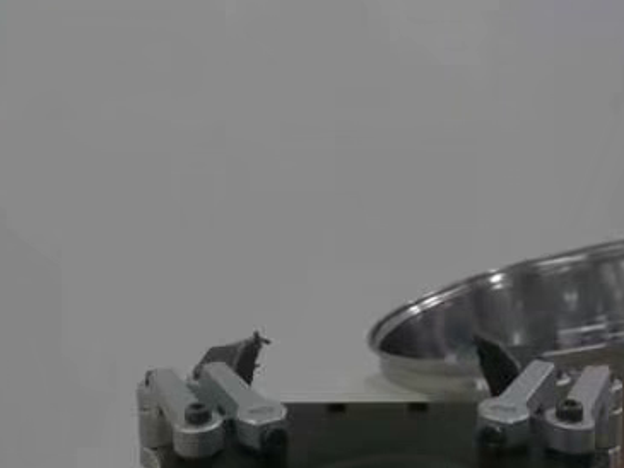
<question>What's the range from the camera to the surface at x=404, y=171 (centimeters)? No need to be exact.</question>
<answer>The camera is 72 cm from the surface at x=404, y=171.</answer>
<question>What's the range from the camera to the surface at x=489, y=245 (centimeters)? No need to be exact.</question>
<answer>The camera is 73 cm from the surface at x=489, y=245.</answer>
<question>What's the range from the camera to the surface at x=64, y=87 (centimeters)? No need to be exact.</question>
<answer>The camera is 67 cm from the surface at x=64, y=87.</answer>
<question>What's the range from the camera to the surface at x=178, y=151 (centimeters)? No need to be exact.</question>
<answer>The camera is 68 cm from the surface at x=178, y=151.</answer>
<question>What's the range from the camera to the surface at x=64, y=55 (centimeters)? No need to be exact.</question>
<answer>The camera is 66 cm from the surface at x=64, y=55.</answer>
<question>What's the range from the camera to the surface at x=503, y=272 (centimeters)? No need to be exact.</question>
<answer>The camera is 53 cm from the surface at x=503, y=272.</answer>
